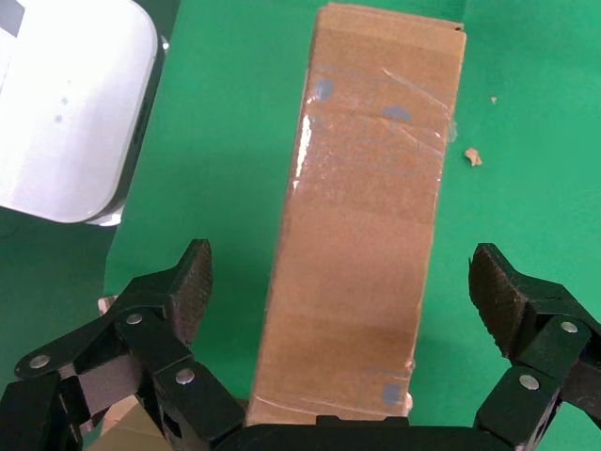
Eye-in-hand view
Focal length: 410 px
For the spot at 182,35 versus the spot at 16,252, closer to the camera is the spot at 182,35.
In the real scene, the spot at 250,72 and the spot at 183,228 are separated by 6.6 inches, point to point.
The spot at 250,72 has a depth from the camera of 16.2 inches.
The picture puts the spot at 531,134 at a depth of 15.0 inches.
